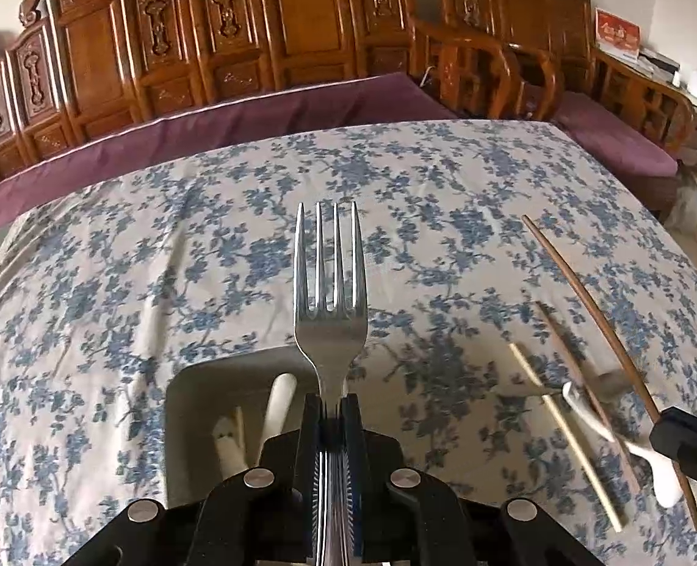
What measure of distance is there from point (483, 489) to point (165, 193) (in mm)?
527

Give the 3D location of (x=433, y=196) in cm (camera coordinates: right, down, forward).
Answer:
(10.6, -11.0, 45.5)

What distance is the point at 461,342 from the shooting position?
313 millimetres

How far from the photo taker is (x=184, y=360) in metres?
0.303

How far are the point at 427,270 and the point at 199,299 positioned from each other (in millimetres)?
227

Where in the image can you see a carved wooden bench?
(271, 19)

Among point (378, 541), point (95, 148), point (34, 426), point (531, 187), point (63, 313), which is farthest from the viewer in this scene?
point (95, 148)

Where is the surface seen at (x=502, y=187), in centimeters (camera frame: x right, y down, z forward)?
(21.1, -13.3, 47.4)

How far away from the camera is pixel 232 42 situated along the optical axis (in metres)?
0.952

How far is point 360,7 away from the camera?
961mm

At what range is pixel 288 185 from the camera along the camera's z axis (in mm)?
476

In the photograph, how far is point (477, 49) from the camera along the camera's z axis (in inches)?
28.16

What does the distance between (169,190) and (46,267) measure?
21.3 cm

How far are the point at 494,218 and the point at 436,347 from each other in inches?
8.09

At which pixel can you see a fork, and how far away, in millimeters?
(331, 332), 143 millimeters

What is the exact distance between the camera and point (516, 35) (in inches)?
41.95

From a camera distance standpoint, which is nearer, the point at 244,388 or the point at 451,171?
the point at 244,388

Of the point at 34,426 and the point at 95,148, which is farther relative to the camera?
the point at 95,148

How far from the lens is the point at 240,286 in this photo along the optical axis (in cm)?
36.0
